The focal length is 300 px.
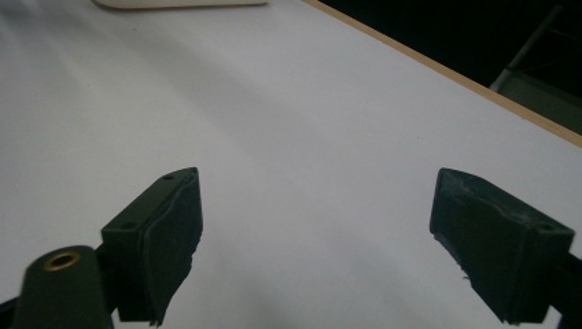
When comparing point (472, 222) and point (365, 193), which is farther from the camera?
point (365, 193)

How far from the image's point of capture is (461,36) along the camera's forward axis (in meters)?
1.437

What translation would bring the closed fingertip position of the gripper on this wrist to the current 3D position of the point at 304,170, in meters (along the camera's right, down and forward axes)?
(0.000, -0.002, 0.092)

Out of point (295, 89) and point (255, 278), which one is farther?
point (295, 89)

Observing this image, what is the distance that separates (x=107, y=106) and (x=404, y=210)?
0.219 m

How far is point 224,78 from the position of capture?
0.270 metres

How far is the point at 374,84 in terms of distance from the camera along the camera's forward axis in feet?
1.062

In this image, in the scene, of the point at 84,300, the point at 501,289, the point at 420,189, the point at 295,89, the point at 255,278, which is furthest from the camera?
the point at 295,89

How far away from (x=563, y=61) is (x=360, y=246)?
1.655 meters

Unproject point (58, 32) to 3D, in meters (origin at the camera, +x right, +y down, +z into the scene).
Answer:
(-0.211, -0.120, 0.269)

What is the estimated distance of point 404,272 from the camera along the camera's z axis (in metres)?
0.164

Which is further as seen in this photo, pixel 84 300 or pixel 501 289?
pixel 501 289

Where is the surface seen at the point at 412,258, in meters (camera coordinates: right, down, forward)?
(0.071, 0.054, 0.172)

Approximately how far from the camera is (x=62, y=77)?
224mm

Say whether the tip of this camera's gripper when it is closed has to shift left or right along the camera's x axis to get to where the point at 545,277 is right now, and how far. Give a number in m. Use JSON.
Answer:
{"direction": "right", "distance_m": 0.045}

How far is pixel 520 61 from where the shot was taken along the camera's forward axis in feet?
4.364

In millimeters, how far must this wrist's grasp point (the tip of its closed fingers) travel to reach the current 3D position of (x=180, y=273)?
56

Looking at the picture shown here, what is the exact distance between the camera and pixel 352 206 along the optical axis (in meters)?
0.191

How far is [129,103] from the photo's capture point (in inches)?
8.59

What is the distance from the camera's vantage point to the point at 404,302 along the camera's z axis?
0.151 m

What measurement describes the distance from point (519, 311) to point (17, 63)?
1.059 ft

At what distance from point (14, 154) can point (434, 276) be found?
9.67 inches

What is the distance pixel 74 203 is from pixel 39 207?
0.049 feet

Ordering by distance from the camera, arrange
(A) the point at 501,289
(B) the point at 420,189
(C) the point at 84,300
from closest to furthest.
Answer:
(C) the point at 84,300 < (A) the point at 501,289 < (B) the point at 420,189

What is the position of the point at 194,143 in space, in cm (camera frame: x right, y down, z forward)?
(-6.5, -1.4, 20.3)

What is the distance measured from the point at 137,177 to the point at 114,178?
1.2cm

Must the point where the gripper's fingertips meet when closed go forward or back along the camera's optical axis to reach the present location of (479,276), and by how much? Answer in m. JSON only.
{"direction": "back", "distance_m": 0.037}
